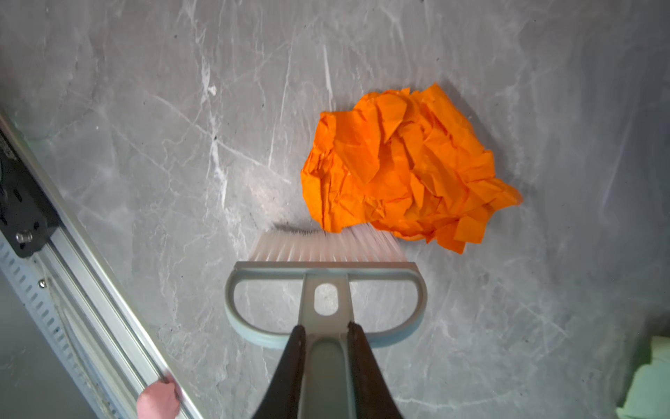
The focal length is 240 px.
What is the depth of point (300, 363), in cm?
6.8
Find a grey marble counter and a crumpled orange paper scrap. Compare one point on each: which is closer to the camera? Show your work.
Grey marble counter: pixel (144, 108), depth: about 19.9 cm
Crumpled orange paper scrap: pixel (402, 170), depth: about 14.1 cm
Compare the depths: 14.1 < 19.9
Closer to the camera: crumpled orange paper scrap
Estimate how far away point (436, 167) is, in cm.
13.6
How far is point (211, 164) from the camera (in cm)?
19.1
